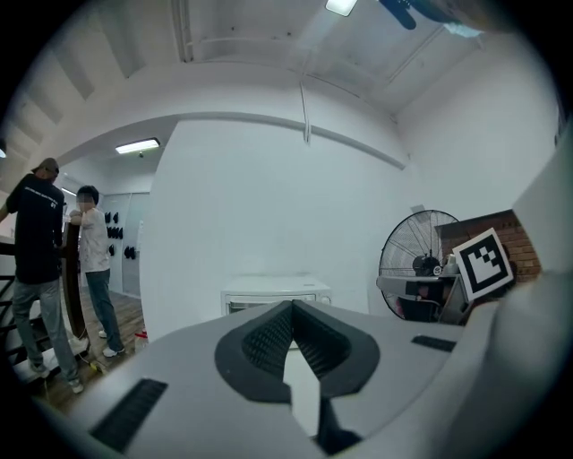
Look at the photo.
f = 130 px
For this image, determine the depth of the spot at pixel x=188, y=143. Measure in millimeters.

The spot at pixel x=188, y=143 sits about 694 mm away.

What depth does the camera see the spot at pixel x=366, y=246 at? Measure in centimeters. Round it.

Roughly 90 cm from the viewpoint.

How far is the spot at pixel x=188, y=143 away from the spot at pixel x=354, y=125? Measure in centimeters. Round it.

It's about 141 cm.

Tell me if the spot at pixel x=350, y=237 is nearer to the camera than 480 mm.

No

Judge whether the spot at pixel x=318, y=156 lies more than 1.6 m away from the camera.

No

